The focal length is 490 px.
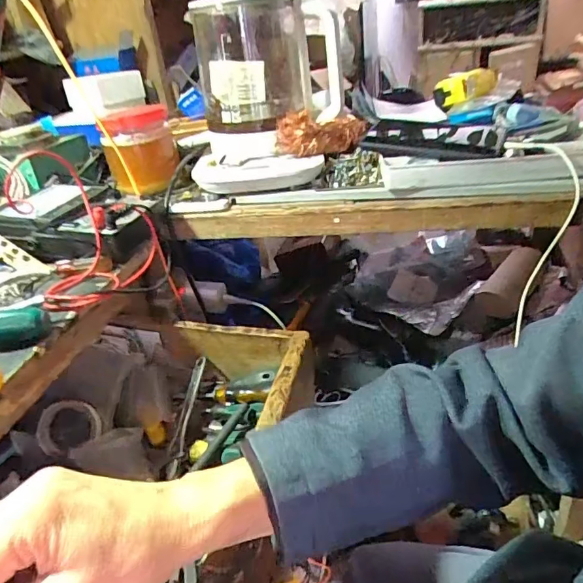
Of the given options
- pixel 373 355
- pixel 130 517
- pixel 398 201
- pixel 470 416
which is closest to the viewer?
pixel 130 517

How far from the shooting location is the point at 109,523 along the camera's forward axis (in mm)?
266

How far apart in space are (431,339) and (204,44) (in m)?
0.587

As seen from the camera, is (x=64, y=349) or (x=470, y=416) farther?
(x=64, y=349)

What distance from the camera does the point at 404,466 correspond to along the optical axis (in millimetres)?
331

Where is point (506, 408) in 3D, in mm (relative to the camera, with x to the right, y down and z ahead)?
(143, 78, 327)

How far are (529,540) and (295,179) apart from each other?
1.516ft

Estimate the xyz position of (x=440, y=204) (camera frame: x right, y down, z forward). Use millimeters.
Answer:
(167, -97, 547)

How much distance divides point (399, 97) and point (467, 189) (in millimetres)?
285

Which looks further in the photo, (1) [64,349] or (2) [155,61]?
(2) [155,61]

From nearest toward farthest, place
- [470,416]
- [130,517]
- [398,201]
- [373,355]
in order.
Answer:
[130,517], [470,416], [398,201], [373,355]

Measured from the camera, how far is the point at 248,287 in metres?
0.967

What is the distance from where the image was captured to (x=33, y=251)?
54.5cm

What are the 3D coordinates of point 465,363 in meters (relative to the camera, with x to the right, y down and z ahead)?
(0.132, 0.055, 0.373)

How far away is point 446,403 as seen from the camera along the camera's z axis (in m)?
0.353

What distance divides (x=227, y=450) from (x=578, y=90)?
256.0 centimetres

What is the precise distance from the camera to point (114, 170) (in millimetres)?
656

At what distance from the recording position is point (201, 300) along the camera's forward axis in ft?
2.262

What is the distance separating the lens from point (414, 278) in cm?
91.9

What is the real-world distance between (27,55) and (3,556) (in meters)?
0.966

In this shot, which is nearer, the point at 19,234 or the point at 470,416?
the point at 470,416

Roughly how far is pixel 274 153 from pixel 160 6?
0.815 m

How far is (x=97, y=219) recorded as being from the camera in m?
0.517
